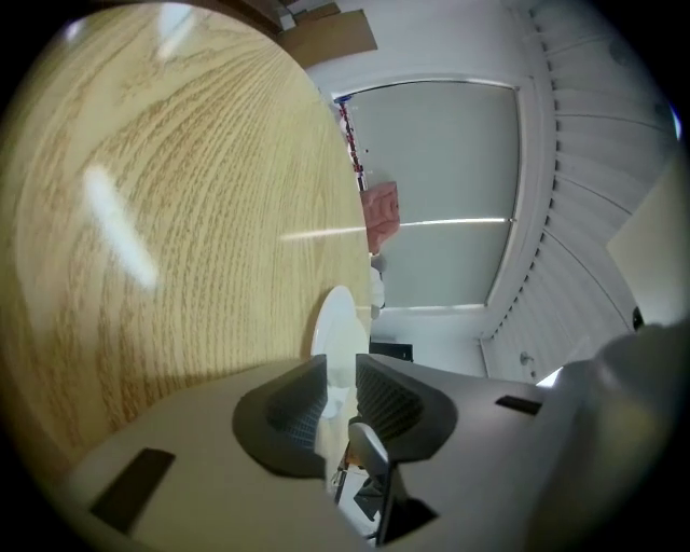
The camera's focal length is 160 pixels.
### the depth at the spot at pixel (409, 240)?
Maybe 216.1 cm.

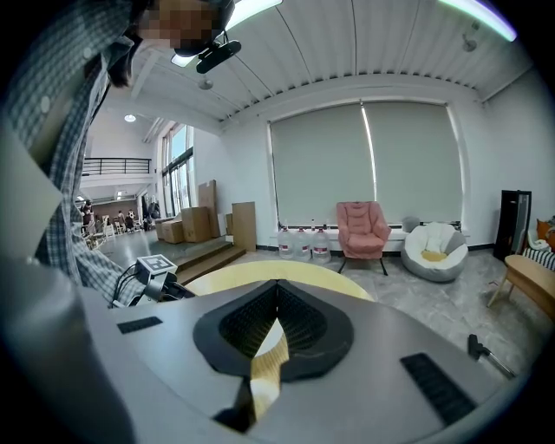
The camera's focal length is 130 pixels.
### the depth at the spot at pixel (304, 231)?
Maybe 204.4 cm.

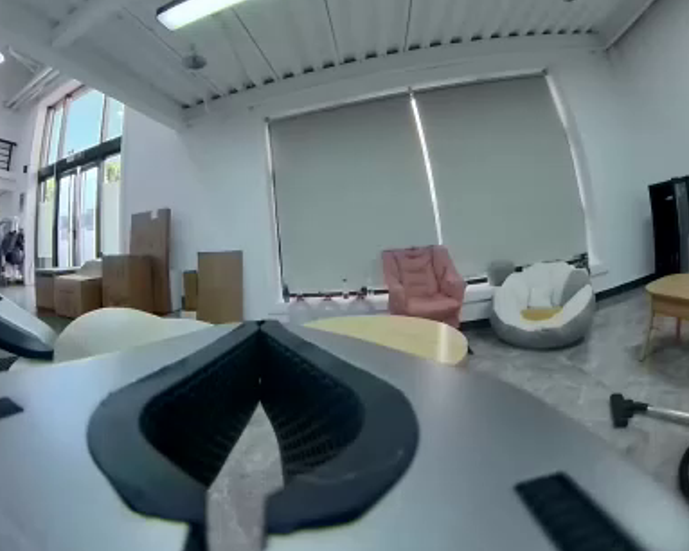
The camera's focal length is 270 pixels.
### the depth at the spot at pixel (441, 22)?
Maybe 155.0 cm.

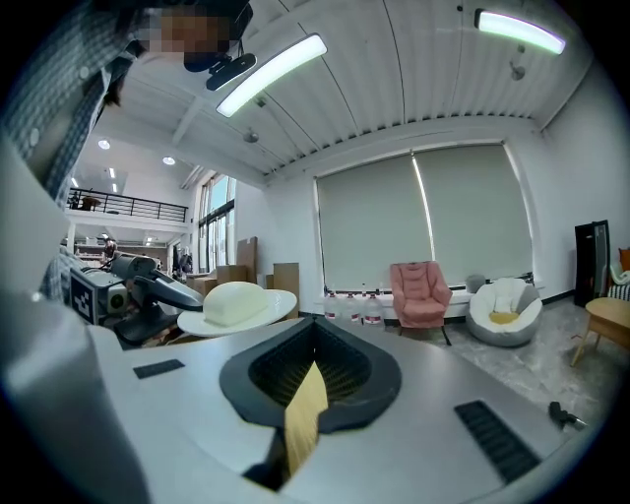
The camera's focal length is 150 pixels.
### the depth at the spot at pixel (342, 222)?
Maybe 233.8 cm.

